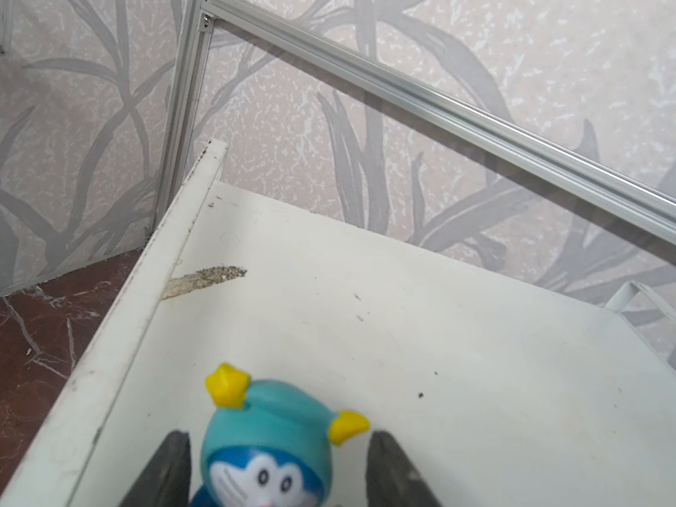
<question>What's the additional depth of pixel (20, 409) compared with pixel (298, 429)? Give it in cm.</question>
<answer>Pixel (20, 409) sits deeper in the scene than pixel (298, 429), by 32cm.</answer>
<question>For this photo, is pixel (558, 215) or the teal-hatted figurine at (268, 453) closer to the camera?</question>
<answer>Weighing pixel (558, 215) against the teal-hatted figurine at (268, 453) for camera distance, the nearer is the teal-hatted figurine at (268, 453).</answer>
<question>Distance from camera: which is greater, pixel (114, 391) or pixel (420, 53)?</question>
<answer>From the camera's viewpoint, the farther of pixel (114, 391) and pixel (420, 53) is pixel (420, 53).</answer>
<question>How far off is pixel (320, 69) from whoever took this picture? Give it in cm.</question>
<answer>Seen from the camera, pixel (320, 69) lies at a depth of 53cm.</answer>
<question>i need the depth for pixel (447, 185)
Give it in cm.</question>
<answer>The range from the camera to pixel (447, 185) is 51cm.</answer>
